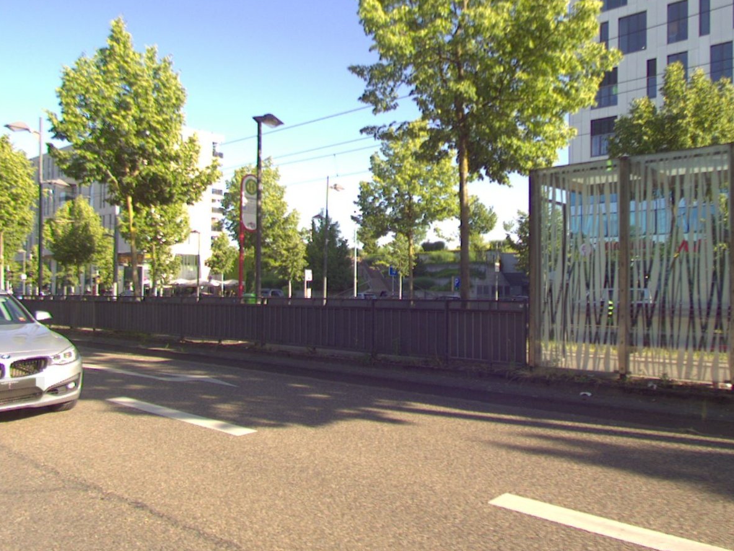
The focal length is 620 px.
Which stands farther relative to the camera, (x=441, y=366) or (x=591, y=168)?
(x=441, y=366)

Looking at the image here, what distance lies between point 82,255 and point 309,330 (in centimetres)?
3725

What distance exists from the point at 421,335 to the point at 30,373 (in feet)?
17.3

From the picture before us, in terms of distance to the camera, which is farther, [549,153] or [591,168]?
[549,153]

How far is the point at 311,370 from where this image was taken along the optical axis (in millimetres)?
9831

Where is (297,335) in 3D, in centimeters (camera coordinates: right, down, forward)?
(-124, 106, 1121)

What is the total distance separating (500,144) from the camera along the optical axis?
10429mm

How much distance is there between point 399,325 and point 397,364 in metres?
0.62

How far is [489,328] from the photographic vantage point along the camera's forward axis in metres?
8.46

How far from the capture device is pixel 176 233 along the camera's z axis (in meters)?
38.3

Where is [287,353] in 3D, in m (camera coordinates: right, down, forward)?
(-1.42, 1.36, 11.14)

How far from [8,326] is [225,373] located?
3253 millimetres

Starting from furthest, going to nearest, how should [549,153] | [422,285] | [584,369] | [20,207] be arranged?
[422,285] → [20,207] → [549,153] → [584,369]

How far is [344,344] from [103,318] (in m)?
8.73

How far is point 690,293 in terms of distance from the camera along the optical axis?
677cm

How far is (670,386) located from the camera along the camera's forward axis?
679 cm

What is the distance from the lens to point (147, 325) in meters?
14.7

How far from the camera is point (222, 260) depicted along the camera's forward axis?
5260 cm

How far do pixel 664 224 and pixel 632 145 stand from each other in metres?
11.8

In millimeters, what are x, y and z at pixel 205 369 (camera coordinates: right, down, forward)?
(-2862, 1621, 11148)

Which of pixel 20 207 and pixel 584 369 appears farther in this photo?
pixel 20 207

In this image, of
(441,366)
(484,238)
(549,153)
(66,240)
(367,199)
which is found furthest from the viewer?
(484,238)

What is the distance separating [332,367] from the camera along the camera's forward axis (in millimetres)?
9928
